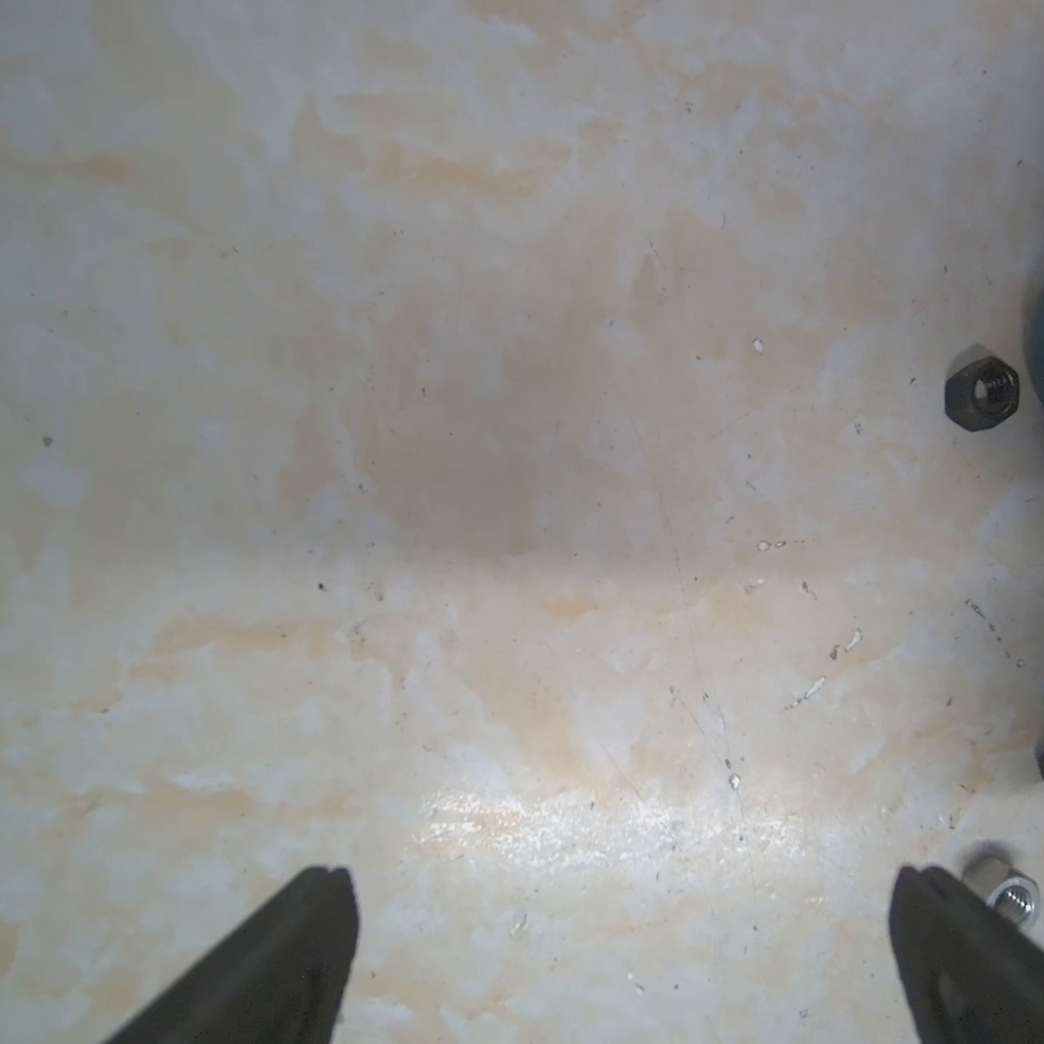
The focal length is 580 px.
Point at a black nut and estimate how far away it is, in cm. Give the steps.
Position in the image: (982, 389)
Endpoints: (946, 409), (1018, 380)
Size in pixels = √((1018 − 946)² + (409 − 380)²) = 78 px
Real size ≈ 2.6 cm
Distance = focal length × real size ÷ size in pixels = 580 × 2.6 ÷ 78 = 19.3 cm
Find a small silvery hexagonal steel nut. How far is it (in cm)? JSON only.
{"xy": [1006, 889], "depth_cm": 21.4}
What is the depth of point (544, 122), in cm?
18.4
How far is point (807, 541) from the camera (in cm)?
20.5
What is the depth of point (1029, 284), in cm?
21.2
